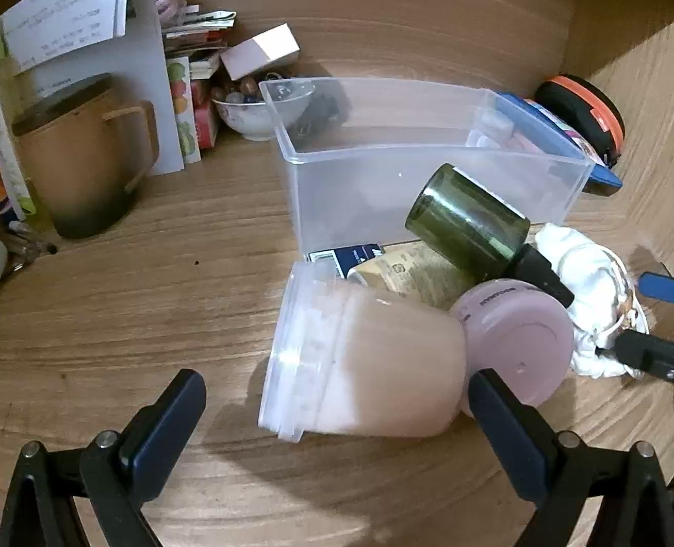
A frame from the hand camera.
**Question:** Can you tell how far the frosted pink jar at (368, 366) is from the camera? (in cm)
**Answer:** 9.5 centimeters or so.

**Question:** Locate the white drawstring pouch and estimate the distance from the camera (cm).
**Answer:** (580, 284), 14.4 centimeters

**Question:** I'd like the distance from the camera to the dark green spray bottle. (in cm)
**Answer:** 13.5 centimeters or so.

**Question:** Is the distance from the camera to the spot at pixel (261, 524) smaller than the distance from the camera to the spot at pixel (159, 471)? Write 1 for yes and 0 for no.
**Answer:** 0

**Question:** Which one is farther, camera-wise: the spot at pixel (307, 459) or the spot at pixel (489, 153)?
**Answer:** That would be the spot at pixel (489, 153).

